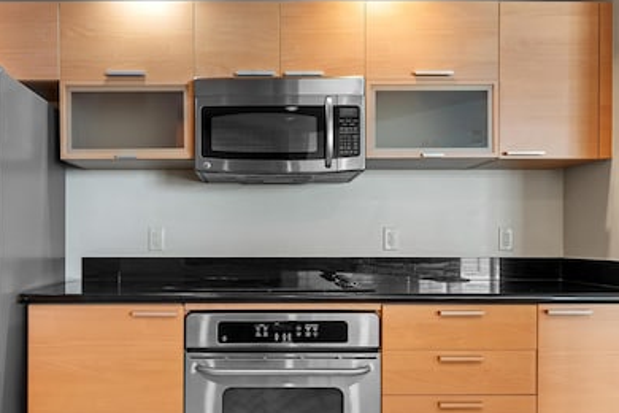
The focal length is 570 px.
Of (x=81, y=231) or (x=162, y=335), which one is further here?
(x=81, y=231)

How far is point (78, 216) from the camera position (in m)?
2.80

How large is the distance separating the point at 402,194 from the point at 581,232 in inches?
34.0

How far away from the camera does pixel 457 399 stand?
86.8 inches

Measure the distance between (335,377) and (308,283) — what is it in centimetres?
58

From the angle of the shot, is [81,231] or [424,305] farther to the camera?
[81,231]

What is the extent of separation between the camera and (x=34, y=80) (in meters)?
2.47

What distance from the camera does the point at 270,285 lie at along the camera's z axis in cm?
258

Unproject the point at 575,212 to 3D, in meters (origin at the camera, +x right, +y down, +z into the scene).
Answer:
(1.30, 0.03, 2.93)

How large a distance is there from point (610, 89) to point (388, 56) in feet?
3.23

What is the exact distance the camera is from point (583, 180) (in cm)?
287

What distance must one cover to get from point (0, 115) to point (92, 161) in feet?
2.05

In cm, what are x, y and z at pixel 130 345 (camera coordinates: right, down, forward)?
(-68, 53, 211)

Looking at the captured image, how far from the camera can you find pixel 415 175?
2.97 metres

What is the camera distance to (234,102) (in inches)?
97.9

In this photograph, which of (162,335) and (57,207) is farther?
(57,207)

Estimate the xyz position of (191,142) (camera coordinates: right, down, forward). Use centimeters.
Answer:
(-53, -28, 253)

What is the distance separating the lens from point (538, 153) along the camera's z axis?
2.65 meters

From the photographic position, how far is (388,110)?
2644 millimetres

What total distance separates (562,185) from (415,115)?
3.11 feet

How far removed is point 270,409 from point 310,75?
1423 millimetres
